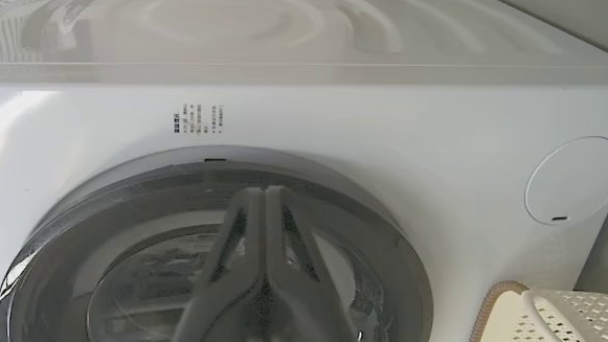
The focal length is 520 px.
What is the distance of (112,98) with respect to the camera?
0.39 meters

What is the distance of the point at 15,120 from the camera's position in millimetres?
378

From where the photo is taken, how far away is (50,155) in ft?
1.30

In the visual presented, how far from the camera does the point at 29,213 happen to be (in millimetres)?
413

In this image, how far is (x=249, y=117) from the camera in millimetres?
414

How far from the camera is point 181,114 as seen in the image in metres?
0.40
